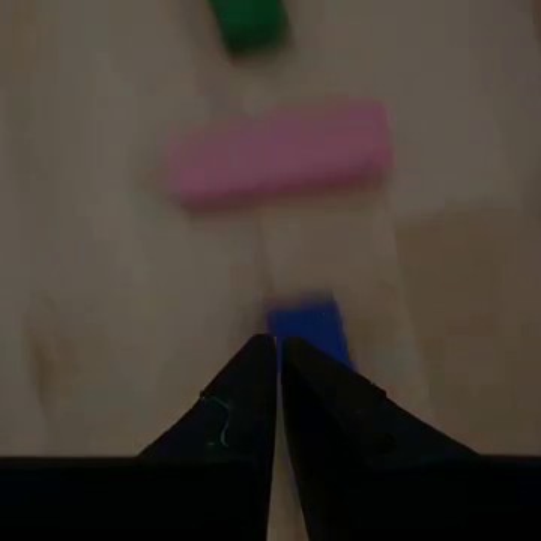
In this picture, the blue block at pixel column 311, row 326 is left of the gripper or right?
=> Right, judging by the image.
From this vantage point, how far off is the blue block at pixel column 311, row 326?
=> Estimated at 157mm.
Is the pink block at pixel column 277, row 154 at a distance of less than 200mm from the tips of the gripper fingers? Yes or no?
=> Yes.
